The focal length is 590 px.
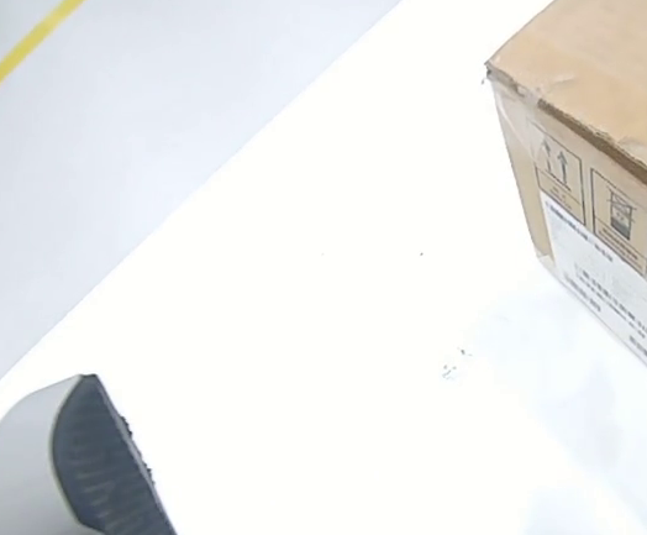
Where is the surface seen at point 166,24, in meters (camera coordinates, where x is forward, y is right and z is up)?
(1.832, -0.420, 0.649)

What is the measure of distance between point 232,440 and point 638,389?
0.893ft

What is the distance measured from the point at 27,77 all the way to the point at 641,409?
6.811 ft

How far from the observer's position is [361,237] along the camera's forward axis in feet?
1.472

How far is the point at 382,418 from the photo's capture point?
0.377 metres

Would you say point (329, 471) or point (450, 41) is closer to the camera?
point (329, 471)

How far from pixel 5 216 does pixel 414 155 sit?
1556 mm

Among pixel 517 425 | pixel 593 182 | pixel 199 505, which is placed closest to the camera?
pixel 593 182

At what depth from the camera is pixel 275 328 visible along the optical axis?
0.444 m

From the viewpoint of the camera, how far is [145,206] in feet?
5.000

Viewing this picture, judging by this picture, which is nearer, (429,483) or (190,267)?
(429,483)

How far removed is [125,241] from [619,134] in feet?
4.628

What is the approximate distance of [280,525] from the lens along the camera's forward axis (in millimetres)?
372

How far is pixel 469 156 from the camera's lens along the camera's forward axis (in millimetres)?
440

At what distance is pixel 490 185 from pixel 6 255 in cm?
153.8

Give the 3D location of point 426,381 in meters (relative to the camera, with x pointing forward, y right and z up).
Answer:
(0.376, 0.066, -0.072)

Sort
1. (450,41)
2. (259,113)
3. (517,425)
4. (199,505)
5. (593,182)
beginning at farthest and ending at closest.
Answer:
(259,113) > (450,41) > (199,505) > (517,425) > (593,182)

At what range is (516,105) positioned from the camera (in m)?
0.253

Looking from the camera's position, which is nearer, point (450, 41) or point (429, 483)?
point (429, 483)

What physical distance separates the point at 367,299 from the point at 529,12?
0.255 metres

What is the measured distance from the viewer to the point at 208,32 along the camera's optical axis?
1738mm

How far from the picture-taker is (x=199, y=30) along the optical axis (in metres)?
1.759

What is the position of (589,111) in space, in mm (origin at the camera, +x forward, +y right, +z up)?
(218, 96, 57)
